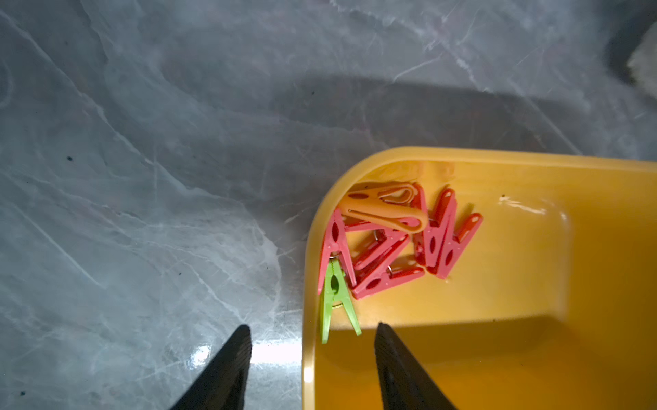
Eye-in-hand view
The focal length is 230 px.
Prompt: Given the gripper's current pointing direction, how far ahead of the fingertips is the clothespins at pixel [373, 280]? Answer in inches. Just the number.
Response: 2.5

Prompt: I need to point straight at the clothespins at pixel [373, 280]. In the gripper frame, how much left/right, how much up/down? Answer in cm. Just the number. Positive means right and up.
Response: (+3.9, -3.2)

